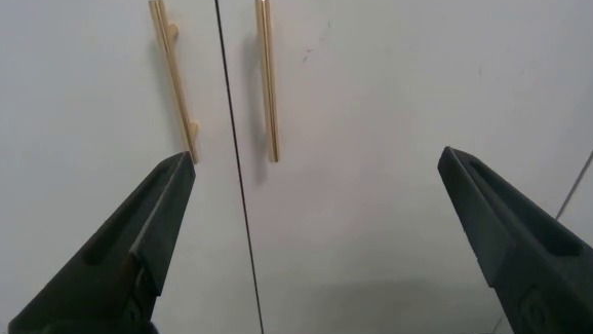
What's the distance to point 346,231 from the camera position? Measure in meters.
The depth is 0.40 m.

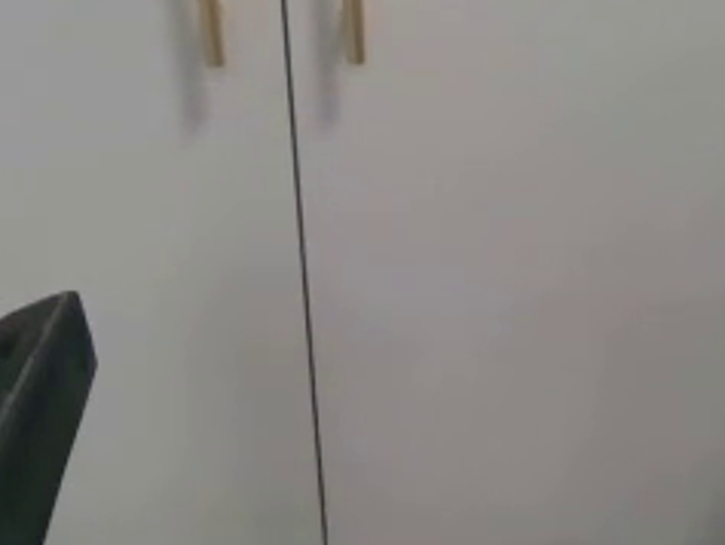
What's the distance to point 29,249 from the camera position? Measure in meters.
The depth is 0.66 m.

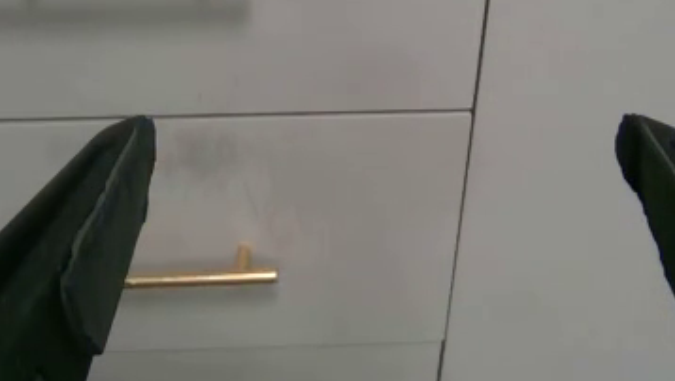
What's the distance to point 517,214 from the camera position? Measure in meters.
The depth is 0.43 m.

